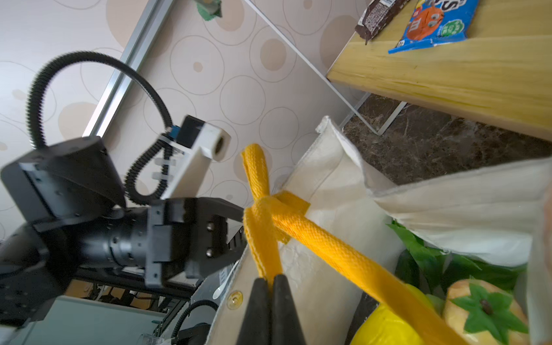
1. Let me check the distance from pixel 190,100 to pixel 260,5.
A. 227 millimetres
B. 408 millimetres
A. 227 millimetres
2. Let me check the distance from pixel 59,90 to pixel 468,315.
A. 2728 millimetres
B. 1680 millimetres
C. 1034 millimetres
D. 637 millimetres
D. 637 millimetres
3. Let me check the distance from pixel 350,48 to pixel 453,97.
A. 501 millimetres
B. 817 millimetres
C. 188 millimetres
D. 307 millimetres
C. 188 millimetres
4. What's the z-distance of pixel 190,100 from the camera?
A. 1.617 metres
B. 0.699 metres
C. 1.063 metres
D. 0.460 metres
D. 0.460 metres
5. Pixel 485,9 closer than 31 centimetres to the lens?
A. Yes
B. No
A. Yes
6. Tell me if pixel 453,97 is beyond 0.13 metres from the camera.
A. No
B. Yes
B. Yes
